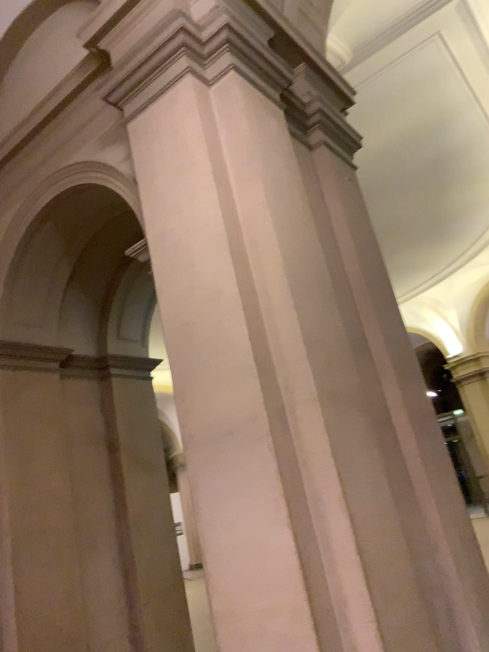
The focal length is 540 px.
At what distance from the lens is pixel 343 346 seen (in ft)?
9.63

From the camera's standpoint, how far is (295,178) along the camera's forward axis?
3277 mm

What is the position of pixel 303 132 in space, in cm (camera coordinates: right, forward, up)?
(42, 387, 133)

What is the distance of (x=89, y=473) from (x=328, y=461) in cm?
283

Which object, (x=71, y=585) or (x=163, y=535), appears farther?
(x=163, y=535)

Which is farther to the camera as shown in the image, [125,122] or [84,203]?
[84,203]

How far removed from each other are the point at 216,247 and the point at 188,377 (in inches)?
26.5

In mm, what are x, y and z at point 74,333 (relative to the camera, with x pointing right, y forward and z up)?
(-1543, 4957, -132)

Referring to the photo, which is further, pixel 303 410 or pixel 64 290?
pixel 64 290

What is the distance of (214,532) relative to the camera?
8.26 feet

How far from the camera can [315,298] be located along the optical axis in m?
2.84

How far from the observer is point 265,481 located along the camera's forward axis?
2.38 metres

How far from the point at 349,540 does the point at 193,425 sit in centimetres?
88

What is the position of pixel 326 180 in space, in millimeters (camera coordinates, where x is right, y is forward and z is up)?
(588, 3873, 984)

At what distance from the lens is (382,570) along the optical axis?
2371 mm

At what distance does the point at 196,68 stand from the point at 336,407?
2077 millimetres

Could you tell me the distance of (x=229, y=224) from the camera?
9.28 ft

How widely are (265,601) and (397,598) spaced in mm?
580

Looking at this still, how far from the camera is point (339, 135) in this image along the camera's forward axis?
4266 millimetres

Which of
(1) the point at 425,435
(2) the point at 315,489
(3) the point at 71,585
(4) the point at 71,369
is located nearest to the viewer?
(2) the point at 315,489

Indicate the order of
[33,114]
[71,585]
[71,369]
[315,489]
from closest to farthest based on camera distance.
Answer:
1. [315,489]
2. [71,585]
3. [33,114]
4. [71,369]

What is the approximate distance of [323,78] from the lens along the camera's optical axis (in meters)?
4.42

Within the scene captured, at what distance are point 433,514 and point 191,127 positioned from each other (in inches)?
103
